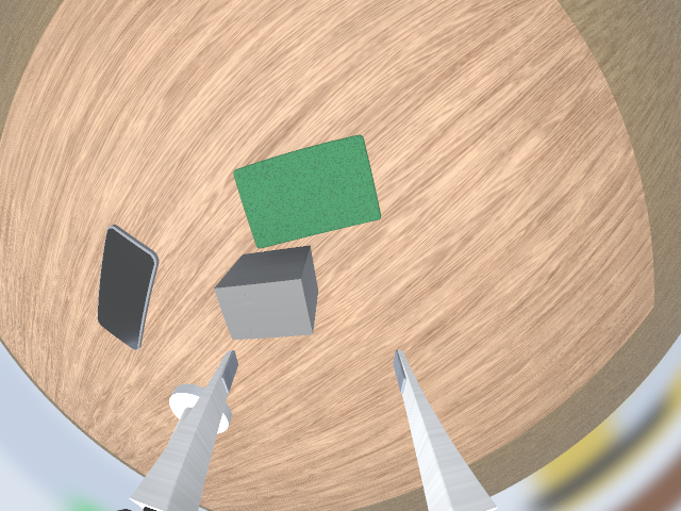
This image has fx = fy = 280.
L/R offset from the gripper to the point at [306, 188]: 0.2 inches left
offset from gripper axis to the block located at [269, 294]: 1.2 inches left; 0.7 inches up
the phone located at [126, 285] or the point at [466, 144] nearest fingertips: the point at [466, 144]
TCP approach distance the block located at [269, 294]: 1.7 inches
pre-approach TCP alignment for the sponge located at [309, 192]: 0.2 inches left; 3.1 inches up
fingertip-to-point at [311, 467] lateral offset: 1.2 inches left
wrist frame vert delta from the gripper's centerline to the point at [311, 467]: 14.4 inches down
